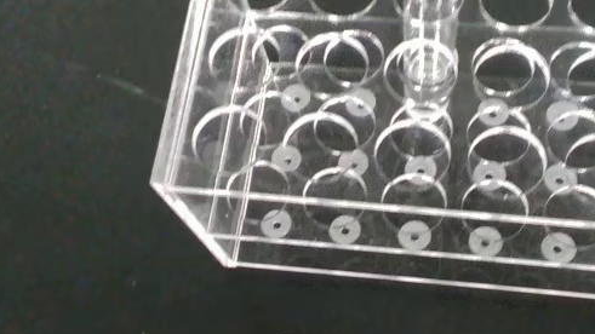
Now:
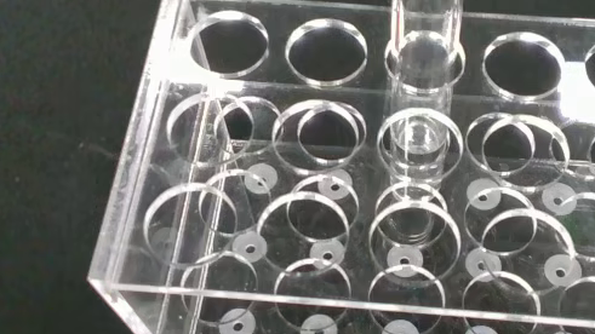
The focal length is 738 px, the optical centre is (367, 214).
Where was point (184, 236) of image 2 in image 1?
[229, 149]
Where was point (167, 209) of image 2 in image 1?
[213, 126]
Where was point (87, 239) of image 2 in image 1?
[150, 150]
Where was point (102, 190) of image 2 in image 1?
[161, 108]
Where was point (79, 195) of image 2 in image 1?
[142, 112]
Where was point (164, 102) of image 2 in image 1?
[206, 34]
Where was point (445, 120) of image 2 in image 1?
[448, 47]
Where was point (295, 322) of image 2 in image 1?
[323, 221]
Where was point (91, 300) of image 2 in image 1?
[155, 202]
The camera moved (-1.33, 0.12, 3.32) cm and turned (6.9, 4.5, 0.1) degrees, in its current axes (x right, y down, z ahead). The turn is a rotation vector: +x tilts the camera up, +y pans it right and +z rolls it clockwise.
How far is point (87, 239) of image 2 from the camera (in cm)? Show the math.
In image 1: (150, 150)
Lens distortion: small
Corrected for the turn = (150, 150) rotated by (-6.9, -4.5, -0.1) degrees = (86, 239)
Shift in x = 86 − 87 = -1 px, too small to triangulate
Depth by eye ≈ 23.4 cm
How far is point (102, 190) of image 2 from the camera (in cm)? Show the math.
In image 1: (161, 108)
Lens distortion: small
Corrected for the turn = (161, 108) rotated by (-6.9, -4.5, -0.1) degrees = (99, 197)
Shift in y = 197 − 190 = 7 px, too small to triangulate
Depth by eye ≈ 24.2 cm
